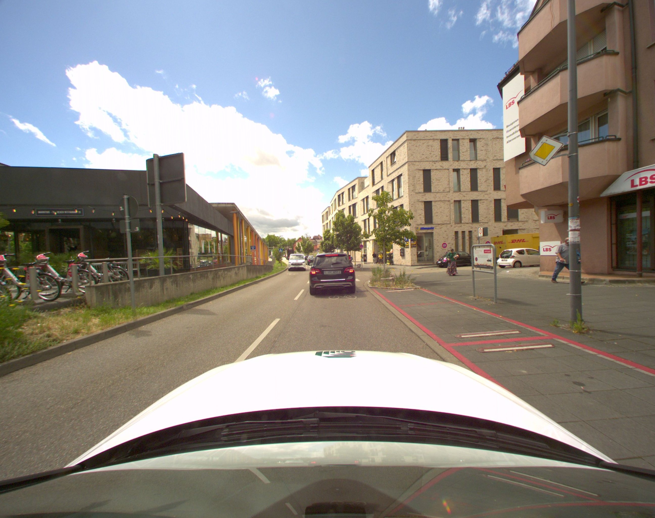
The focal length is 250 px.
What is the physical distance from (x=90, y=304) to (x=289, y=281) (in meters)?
10.4

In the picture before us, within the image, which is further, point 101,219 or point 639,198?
point 101,219

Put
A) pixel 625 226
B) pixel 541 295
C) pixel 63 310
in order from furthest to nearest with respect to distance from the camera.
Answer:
pixel 625 226 > pixel 541 295 > pixel 63 310

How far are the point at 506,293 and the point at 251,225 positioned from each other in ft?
115

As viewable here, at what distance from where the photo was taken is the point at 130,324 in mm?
5427

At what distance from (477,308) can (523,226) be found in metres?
27.7

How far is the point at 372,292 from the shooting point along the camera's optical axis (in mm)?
10009

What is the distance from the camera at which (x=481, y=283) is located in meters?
10.2

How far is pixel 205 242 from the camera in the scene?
695 inches

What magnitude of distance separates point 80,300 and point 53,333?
6.36ft

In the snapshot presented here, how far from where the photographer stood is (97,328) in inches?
196

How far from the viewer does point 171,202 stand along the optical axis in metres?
9.13

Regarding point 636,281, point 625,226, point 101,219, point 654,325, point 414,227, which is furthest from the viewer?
point 414,227

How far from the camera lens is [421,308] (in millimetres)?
6618

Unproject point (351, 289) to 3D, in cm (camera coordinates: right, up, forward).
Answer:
(78, -130, 1003)

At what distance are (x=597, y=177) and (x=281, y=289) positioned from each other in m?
12.7

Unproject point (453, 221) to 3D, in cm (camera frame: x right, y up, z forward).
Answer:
(1322, 389, 2667)

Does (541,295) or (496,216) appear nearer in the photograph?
(541,295)

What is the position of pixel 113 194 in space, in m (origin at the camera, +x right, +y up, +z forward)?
(-8.74, 2.50, 9.81)

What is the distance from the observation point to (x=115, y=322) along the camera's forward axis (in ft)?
17.4

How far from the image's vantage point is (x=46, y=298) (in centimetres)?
573

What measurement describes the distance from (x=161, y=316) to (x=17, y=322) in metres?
2.74

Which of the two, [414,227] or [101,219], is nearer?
[101,219]
